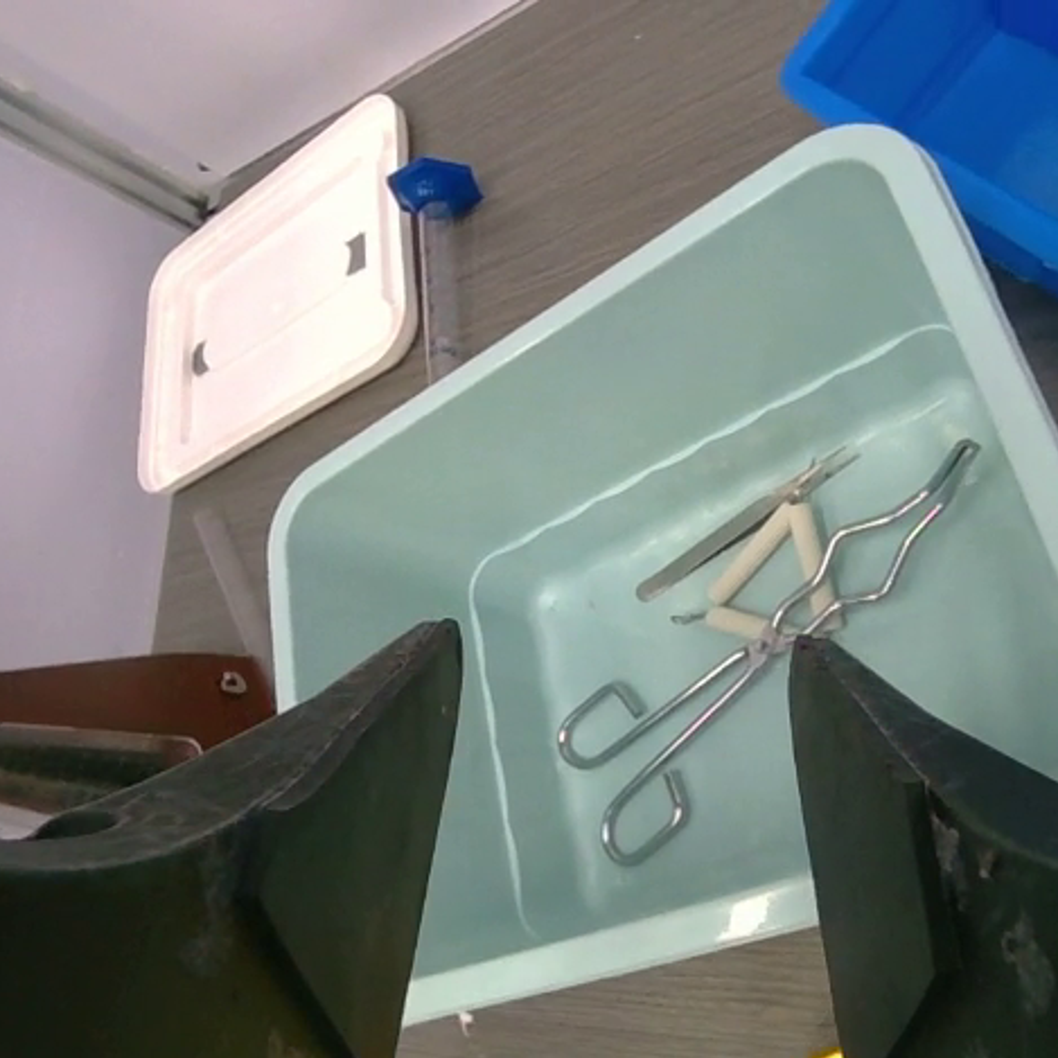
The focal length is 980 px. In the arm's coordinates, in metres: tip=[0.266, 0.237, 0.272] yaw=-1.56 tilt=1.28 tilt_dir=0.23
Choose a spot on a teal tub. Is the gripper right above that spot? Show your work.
Teal tub: pixel (795, 332)
Going straight down, the gripper lands at: (1053, 778)
Gap right in the picture ≈ -0.051 m
Gap up in the picture ≈ 0.159 m
Picture right, in the arm's axes = (cos(yaw), sin(yaw)) = (cos(-1.56), sin(-1.56)) = (0.011, -1.000)
Picture up, in the arm's axes = (-sin(yaw), cos(yaw)) = (1.000, 0.011)
Move = gap right * picture right + gap up * picture up = -0.051 * (0.011, -1.000) + 0.159 * (1.000, 0.011) = (0.158, 0.053) m
New position = tip + move = (0.266, 0.237) + (0.158, 0.053) = (0.424, 0.290) m
Distance to move = sqrt(0.158^2 + 0.053^2) = 0.167 m
Lined up (within 0.02 m)? 0.167 >= 0.02, so no
